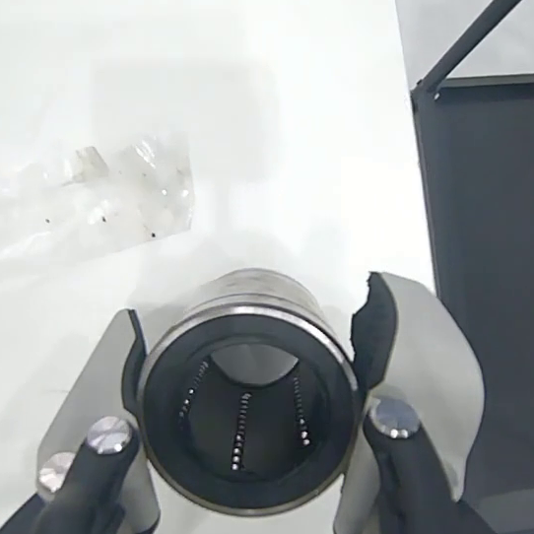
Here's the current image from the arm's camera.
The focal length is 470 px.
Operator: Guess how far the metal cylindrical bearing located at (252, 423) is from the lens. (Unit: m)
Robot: ~0.13 metres.
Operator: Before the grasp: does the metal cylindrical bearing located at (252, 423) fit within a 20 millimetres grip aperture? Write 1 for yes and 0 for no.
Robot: 0
